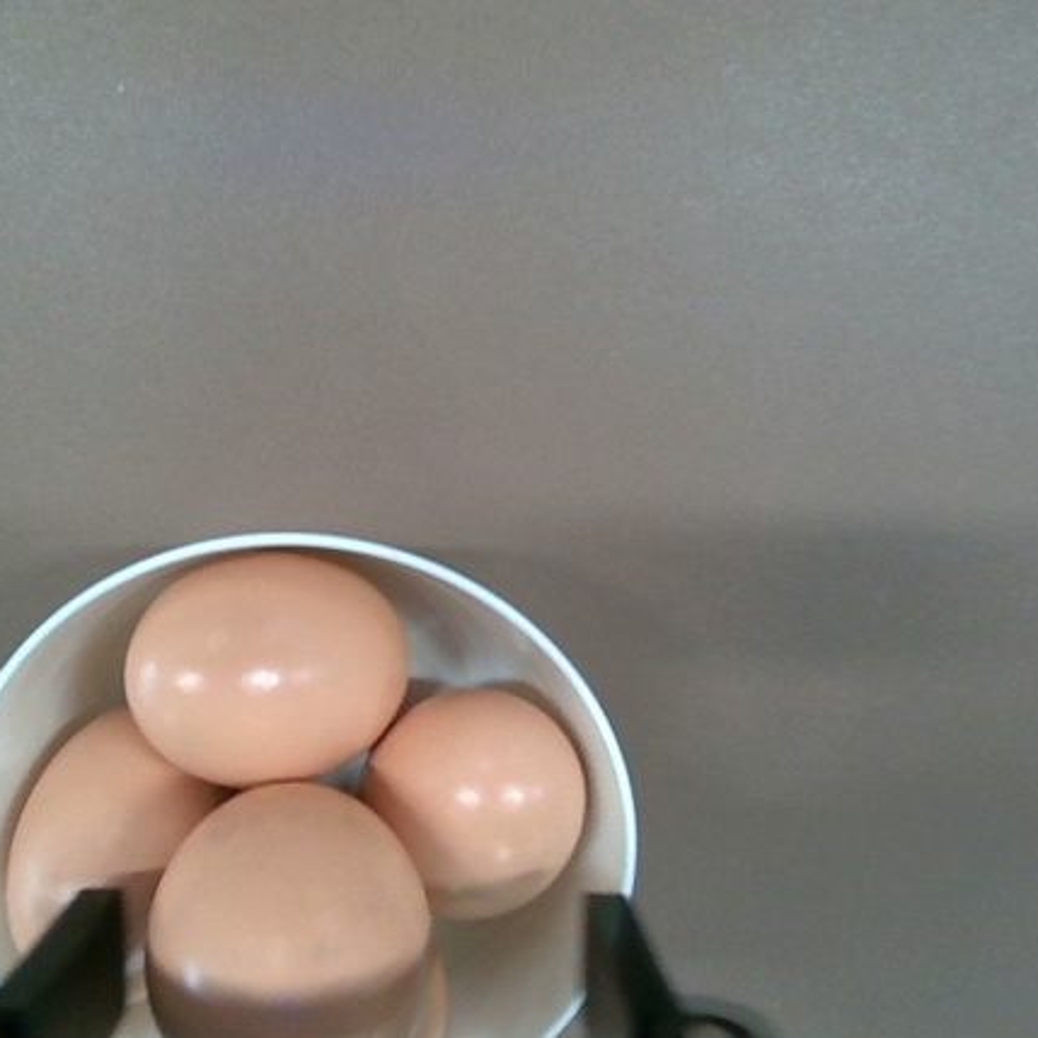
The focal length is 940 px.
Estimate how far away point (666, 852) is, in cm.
21.3
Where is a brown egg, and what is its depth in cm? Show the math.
Position in the image: (477, 787)
Edges: (425, 703), (542, 889)
Size in pixels = √((542 - 425)² + (889 - 703)²) = 220 px
Real size ≈ 3.9 cm
Distance = focal length × real size / size in pixels = 940 × 3.9 / 220 = 16.7 cm
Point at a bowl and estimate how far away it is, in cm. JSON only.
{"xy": [516, 966], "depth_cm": 17.4}
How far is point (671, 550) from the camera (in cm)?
19.6
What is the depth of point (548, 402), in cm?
18.8
